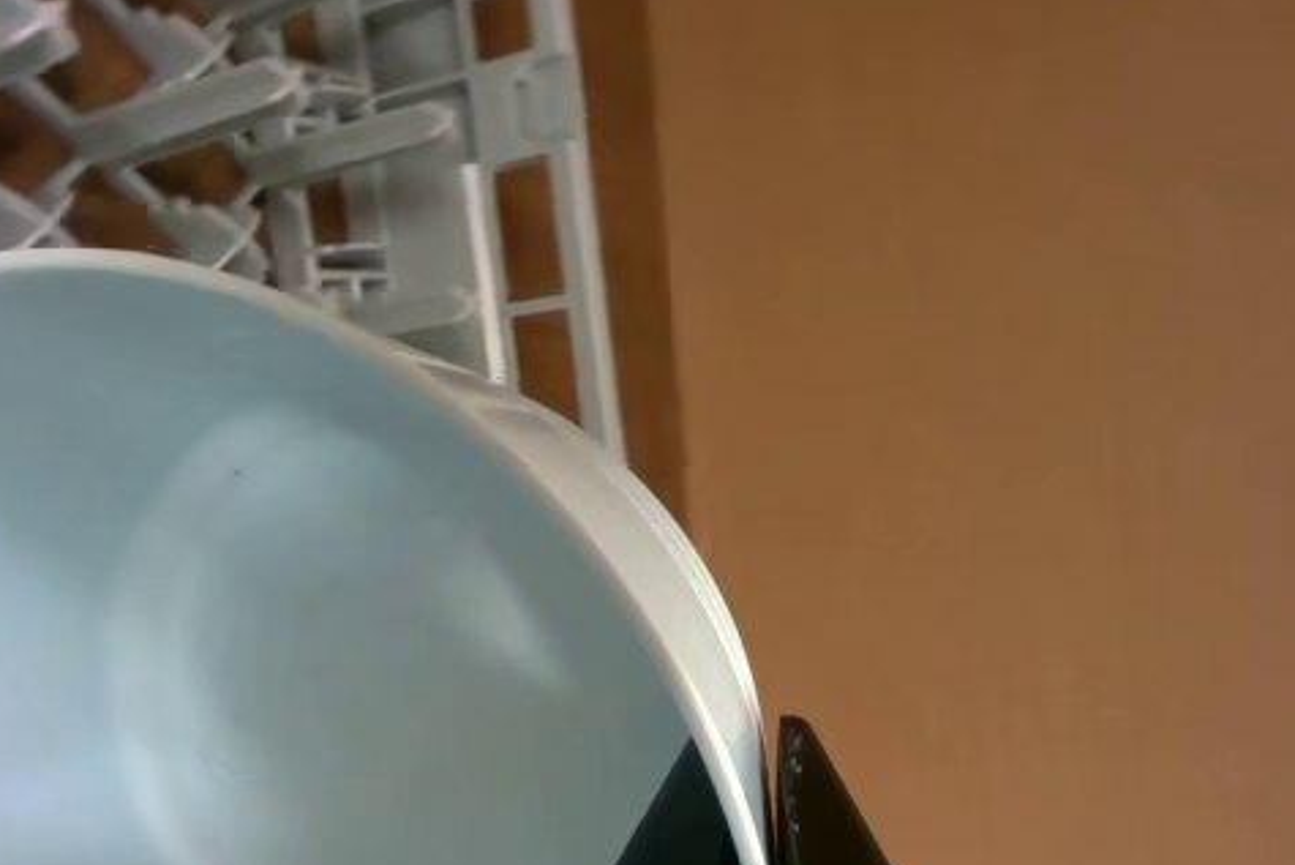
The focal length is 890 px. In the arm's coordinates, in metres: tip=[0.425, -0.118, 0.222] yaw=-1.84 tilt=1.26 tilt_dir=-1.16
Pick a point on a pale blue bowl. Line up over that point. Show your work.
Pale blue bowl: at (241, 623)
Spot straight below the gripper: (301, 722)
Error right in the image ≈ -0.006 m
Error up in the image ≈ 0.013 m
Image right, in the arm's axes = (cos(yaw), sin(yaw)) = (cos(-1.84), sin(-1.84)) = (-0.266, -0.964)
Image up, in the arm's axes = (-sin(yaw), cos(yaw)) = (0.964, -0.266)
Move = error right × image right + error up × image up = -0.006 × (-0.266, -0.964) + 0.013 × (0.964, -0.266) = (0.014, 0.002) m
Target = tip + move = (0.425, -0.118) + (0.014, 0.002) = (0.439, -0.116) m
Distance to move = √(0.014² + 0.002²) = 0.014 m
Lined up before moving (within 0.02 m)? 0.014 < 0.02, so yes
